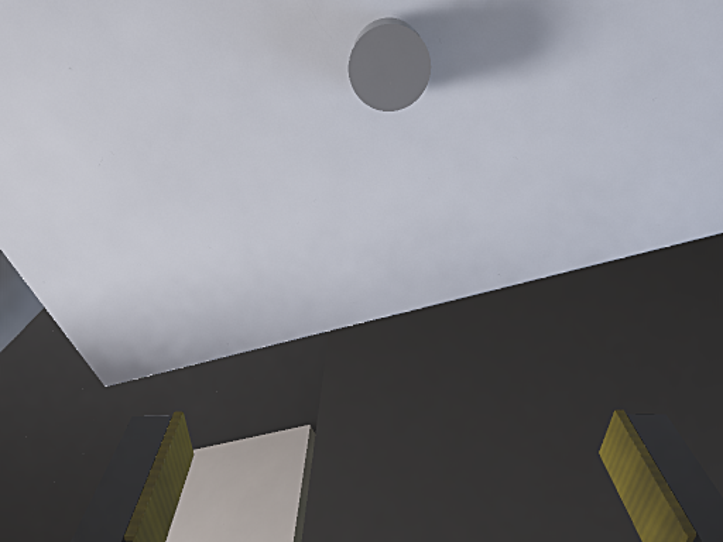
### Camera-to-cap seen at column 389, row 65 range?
around 0.194 m

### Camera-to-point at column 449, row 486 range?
around 0.568 m

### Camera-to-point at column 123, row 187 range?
around 0.253 m

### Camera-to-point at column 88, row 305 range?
around 0.290 m

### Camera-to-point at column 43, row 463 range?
around 1.482 m

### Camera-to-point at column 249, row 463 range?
around 1.320 m

